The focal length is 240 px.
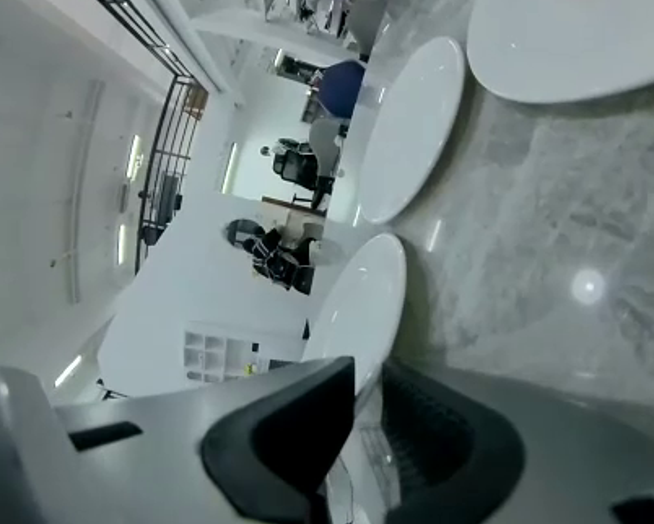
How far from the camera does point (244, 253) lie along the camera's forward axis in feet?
10.516

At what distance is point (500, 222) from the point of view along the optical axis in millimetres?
81

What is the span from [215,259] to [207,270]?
192 mm

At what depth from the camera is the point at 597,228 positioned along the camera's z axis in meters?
0.043

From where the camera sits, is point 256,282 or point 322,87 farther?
point 256,282

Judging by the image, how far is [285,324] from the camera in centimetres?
352.9

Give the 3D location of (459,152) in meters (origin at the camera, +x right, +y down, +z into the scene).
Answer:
(0.070, -0.059, 0.111)

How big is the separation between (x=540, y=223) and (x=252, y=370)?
12.800 feet

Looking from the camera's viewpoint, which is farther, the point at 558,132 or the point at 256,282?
the point at 256,282

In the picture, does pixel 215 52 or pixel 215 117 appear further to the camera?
pixel 215 117

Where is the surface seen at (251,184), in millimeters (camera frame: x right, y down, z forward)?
(-1522, -1491, 4663)

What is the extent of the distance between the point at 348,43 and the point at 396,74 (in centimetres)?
231.3

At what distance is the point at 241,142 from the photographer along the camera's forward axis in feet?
14.510

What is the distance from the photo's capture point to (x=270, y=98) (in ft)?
14.034

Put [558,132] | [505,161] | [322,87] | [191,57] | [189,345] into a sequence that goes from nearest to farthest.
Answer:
[558,132]
[505,161]
[322,87]
[191,57]
[189,345]

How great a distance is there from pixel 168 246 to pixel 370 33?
3244 mm

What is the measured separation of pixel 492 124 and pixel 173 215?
513.6 cm

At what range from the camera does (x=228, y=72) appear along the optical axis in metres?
3.178

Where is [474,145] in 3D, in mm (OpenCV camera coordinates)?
(73, -58, 100)

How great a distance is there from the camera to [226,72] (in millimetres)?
3093

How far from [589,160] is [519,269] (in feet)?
0.144

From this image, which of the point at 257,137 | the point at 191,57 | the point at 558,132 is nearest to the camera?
the point at 558,132

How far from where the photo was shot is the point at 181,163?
4006 mm
